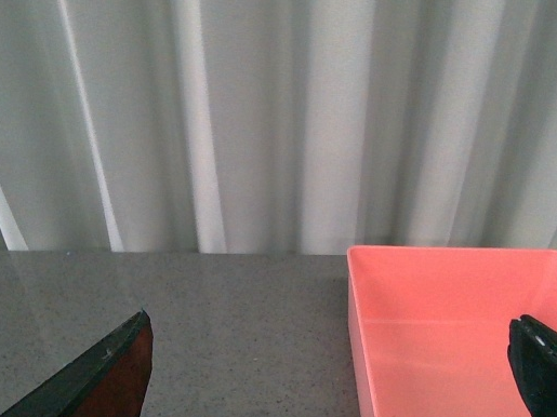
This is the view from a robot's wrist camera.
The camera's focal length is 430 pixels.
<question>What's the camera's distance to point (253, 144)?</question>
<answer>23.9 inches</answer>
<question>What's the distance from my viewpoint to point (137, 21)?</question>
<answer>21.4 inches</answer>
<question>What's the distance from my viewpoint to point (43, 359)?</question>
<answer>19.0 inches</answer>
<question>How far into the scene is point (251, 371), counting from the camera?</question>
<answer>18.3 inches</answer>
